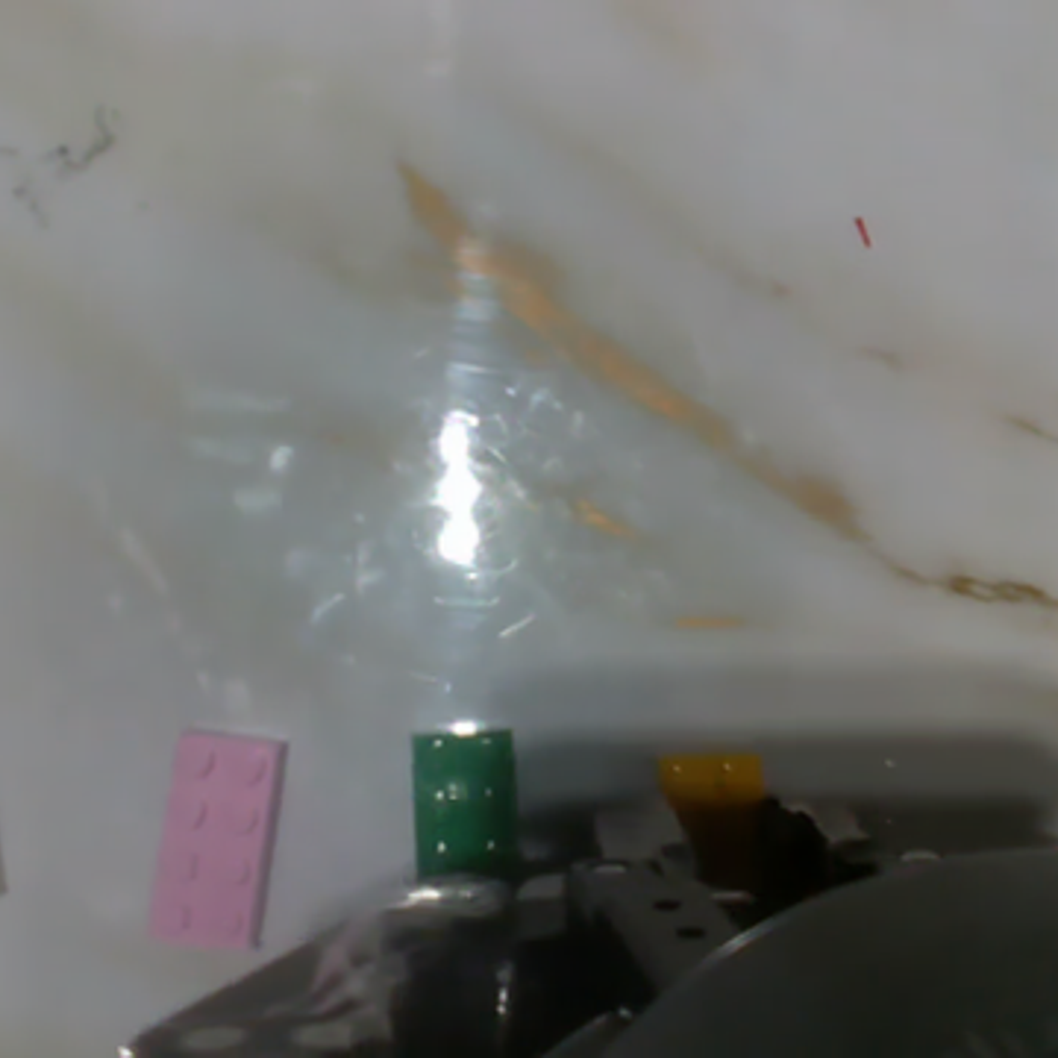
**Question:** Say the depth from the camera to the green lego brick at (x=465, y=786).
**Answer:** 20.8 cm

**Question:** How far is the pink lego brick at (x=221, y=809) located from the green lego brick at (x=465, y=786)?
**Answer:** 3.8 cm

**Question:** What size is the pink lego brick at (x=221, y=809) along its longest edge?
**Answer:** 3.3 cm

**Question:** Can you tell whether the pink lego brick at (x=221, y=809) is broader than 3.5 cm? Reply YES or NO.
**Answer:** NO

